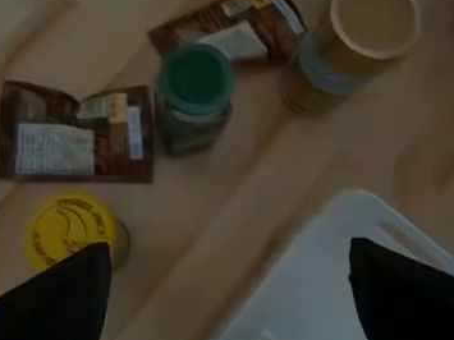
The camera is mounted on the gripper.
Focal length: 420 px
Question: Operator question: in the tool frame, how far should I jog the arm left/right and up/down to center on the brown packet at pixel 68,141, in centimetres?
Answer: 10.7 cm to the left, 2.3 cm down.

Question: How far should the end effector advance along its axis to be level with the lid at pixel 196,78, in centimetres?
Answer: Around 14.9 cm.

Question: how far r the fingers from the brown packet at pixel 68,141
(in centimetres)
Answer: Around 24.2 cm.

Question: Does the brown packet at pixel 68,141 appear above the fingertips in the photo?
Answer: Yes.

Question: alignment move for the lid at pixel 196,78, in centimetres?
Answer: 0.8 cm to the left, 3.1 cm up.

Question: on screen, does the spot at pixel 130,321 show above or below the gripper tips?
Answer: Below.

